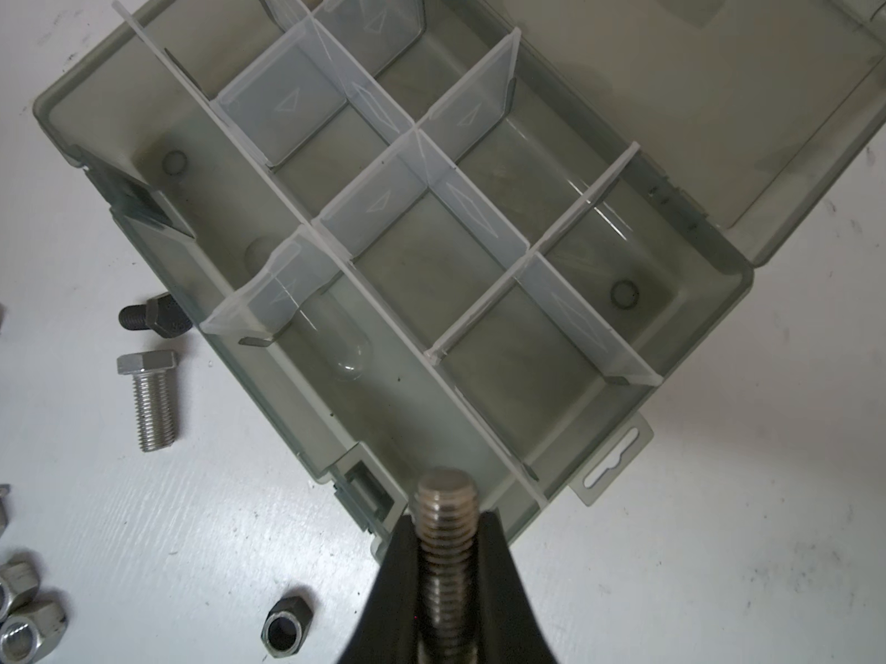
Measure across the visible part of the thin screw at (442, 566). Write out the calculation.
Physical size ≈ 1.1 cm
Edges: (421, 566), (474, 566)
Size in the image = 474 − 421 = 53 px
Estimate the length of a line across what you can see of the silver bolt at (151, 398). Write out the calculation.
Physical size ≈ 5.0 cm
Edges: (145, 351), (159, 448)
Size in the image = √((159 − 145)² + (448 − 351)²) = 98 px
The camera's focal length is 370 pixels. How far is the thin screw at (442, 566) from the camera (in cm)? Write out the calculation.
Distance = focal length × physical size / size in the image = 370 × 1.1 / 53 = 7.7 cm
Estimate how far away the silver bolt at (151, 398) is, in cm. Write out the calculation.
Distance = focal length × physical size / size in the image = 370 × 5.0 / 98 = 18.9 cm
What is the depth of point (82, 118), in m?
0.196
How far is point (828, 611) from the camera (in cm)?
18.7
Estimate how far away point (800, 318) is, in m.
0.206
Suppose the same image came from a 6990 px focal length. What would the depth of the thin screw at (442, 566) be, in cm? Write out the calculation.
Distance = focal length × physical size / size in the image = 6990 × 1.1 / 53 = 145.1 cm
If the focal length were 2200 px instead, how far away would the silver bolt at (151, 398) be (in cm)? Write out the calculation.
Distance = focal length × physical size / size in the image = 2200 × 5.0 / 98 = 112.2 cm
